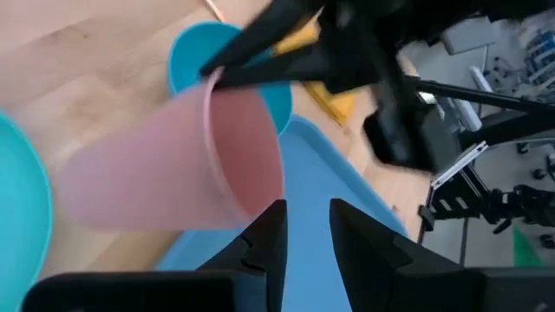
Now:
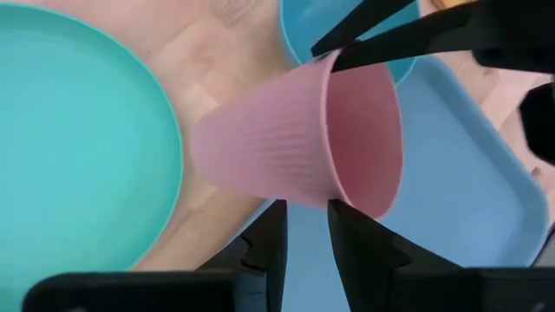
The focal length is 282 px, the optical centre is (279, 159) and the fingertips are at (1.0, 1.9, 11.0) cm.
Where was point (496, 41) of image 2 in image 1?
[330, 64]
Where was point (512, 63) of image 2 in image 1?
[345, 86]
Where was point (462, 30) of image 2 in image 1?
[309, 57]
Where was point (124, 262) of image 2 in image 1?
out of view
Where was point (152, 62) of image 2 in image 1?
[17, 115]
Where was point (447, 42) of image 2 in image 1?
[299, 67]
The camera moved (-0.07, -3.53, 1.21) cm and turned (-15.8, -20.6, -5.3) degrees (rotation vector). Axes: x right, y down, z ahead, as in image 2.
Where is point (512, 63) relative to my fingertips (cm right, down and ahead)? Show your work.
In image 1: (345, 86)
Lens distortion: small
Corrected for the turn = (345, 86) rotated by (15.8, 20.6, 5.3) degrees = (501, -17)
Shift in y = -17 - 63 = -80 px
Pixels from centre = -17 - 159 = -176 px
Depth = (focal length * move down - pixels from centre * move ahead) / shift = (282 * (-3.53) - (-176) * 1.21) / (-80) = (-995.46 - (-212.96)) / (-80) = -782.5 / (-80) = 9.8 cm
Right of the camera = (x - centre x) * depth / focal length = (512 - 279) * 9.8 / 282 = 8.1 cm
Down from the camera = (y - centre y) * depth / focal length = (63 - 159) * 9.8 / 282 = -3.3 cm
Offset = (right, down, depth) - fingertips = (8.1, -3.3, 9.8) - (1.0, 1.9, 11.0) = (7.1, -5.2, -1.2) cm
If I closed now, would that point be between the fingertips? no
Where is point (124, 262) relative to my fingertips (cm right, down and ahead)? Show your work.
In image 1: out of view, so can't triangulate
Estimated depth ≈ 27.3 cm
Right of the camera ≈ -15.2 cm
Down from the camera ≈ 10.1 cm
Offset = (right, down, depth) - fingertips = (-15.2, 10.1, 27.3) - (1.0, 1.9, 11.0) = (-16.2, 8.2, 16.3) cm
If I closed now, would that point be between the fingertips? no
